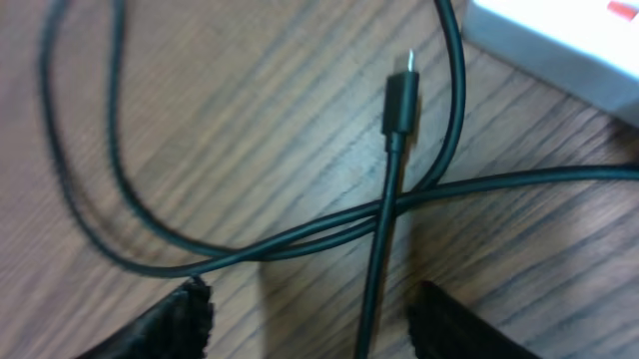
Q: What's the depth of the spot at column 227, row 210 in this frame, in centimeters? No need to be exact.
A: 14 centimeters
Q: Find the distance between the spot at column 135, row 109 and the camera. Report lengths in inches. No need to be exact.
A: 6 inches
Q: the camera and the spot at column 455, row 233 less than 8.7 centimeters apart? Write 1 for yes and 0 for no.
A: 0
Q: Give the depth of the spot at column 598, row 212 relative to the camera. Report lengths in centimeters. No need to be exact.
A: 10 centimeters
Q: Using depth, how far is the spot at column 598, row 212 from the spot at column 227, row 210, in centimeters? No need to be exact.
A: 13 centimeters
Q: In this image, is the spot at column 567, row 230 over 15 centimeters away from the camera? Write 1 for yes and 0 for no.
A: 0
